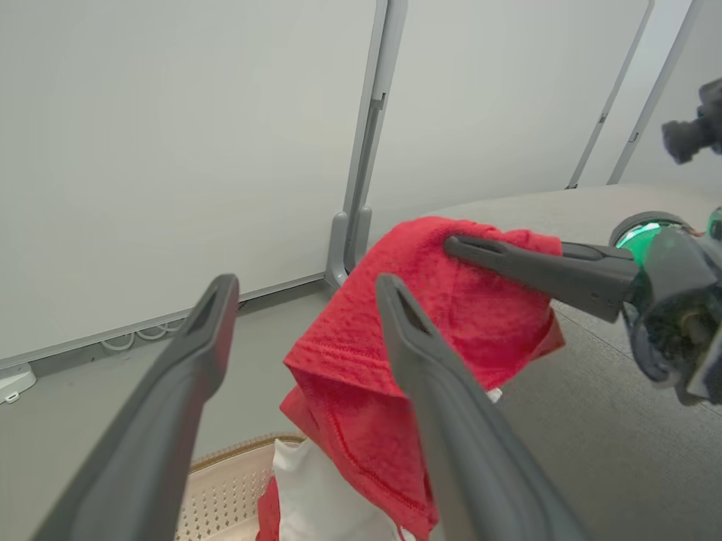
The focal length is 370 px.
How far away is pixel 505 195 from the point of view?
128.8 cm

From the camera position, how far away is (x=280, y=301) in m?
0.932

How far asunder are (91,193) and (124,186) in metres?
0.048

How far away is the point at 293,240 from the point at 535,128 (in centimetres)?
86.8

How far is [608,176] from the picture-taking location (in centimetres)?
147.0

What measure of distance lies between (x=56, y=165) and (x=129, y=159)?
9.7cm

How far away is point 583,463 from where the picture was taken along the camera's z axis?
43.3 centimetres

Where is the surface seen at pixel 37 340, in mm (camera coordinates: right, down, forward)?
(-548, 121, 556)

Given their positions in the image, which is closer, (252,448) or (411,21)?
(252,448)

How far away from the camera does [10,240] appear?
1.523ft

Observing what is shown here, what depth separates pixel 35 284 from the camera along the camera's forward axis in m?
0.513

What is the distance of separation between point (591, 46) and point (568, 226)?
86.3cm

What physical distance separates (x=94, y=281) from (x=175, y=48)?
39.7 cm

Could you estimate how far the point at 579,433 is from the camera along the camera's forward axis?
0.433 m

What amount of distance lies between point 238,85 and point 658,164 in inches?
56.46

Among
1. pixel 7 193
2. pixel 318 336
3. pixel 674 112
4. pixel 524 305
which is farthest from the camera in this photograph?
pixel 674 112

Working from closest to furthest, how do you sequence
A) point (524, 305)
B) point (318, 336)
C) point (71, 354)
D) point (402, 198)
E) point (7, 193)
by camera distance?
point (524, 305) < point (318, 336) < point (7, 193) < point (71, 354) < point (402, 198)

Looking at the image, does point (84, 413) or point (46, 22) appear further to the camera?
point (84, 413)

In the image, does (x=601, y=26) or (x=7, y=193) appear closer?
(x=7, y=193)

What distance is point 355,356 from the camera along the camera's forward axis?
20.1 centimetres

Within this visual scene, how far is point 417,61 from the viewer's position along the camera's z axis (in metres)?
0.776

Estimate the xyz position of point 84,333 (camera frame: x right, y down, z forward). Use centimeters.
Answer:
(-49.6, 11.6, 60.5)

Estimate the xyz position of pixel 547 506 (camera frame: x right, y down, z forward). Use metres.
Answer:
(0.026, 0.033, 0.055)
